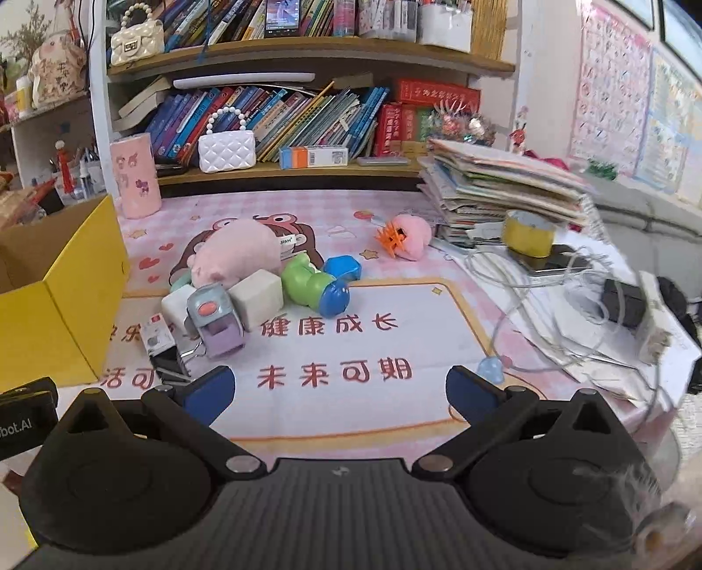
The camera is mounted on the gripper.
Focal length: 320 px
excess range of the spot at pixel x=405, y=76 relative to the spot at pixel x=275, y=317 = 37 cm.
excess range of the spot at pixel x=328, y=198 relative to the spot at pixel x=172, y=238 = 15 cm.
excess range of the spot at pixel x=585, y=87 relative to the spot at pixel x=123, y=259 = 40 cm.
the spot at pixel x=541, y=337 depth value = 32 cm.
